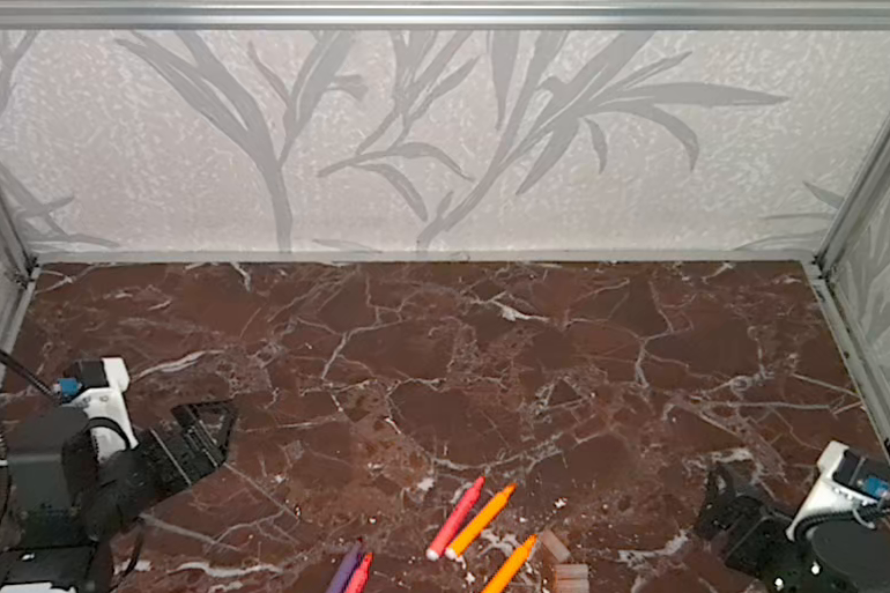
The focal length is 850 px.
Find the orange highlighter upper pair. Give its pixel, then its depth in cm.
(455, 549), 94.1 cm
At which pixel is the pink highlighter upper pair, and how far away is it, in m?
(477, 486), 0.999 m
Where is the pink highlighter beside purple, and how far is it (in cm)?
(360, 584), 91.6 cm
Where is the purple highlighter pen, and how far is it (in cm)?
(346, 565), 93.4 cm
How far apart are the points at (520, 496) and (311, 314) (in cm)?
38.5
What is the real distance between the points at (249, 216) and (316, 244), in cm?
10.7
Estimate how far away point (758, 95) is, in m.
1.083
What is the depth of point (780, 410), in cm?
107.2
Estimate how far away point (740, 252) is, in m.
1.288
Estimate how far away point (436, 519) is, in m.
0.976
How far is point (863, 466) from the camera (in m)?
0.683
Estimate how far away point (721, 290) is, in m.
1.213
